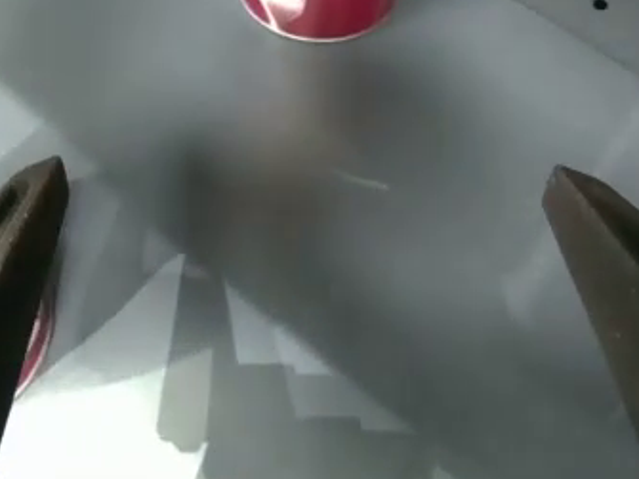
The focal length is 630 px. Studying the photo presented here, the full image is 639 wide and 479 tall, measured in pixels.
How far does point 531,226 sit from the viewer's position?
8.81 inches

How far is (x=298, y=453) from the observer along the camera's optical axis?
0.187 metres

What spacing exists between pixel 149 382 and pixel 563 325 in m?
0.133

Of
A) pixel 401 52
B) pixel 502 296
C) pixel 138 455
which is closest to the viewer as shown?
pixel 138 455

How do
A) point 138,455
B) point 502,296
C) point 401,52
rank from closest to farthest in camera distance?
1. point 138,455
2. point 502,296
3. point 401,52

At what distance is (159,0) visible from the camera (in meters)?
0.252

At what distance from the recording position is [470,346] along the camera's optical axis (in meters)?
0.205

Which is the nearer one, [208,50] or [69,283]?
[69,283]

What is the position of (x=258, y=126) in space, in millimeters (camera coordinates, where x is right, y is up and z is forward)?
(-23, 42, 230)

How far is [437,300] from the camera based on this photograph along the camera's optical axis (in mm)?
210

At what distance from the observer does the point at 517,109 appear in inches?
9.45

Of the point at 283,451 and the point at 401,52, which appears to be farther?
the point at 401,52

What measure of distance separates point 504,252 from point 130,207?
12.9 centimetres

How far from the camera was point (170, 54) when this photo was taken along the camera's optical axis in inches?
9.48

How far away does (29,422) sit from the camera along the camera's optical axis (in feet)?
0.600

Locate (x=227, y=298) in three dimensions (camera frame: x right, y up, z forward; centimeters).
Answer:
(-3.0, -1.9, 20.3)

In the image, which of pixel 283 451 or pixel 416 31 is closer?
pixel 283 451

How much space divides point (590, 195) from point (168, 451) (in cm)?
13.5

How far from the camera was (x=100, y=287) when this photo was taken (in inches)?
7.92

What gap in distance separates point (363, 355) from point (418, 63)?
0.117 meters

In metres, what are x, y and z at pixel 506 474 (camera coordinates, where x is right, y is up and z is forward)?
(0.054, -0.068, 0.192)

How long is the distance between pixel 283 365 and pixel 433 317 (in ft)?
0.168

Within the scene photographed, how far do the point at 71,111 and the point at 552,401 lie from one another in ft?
0.635
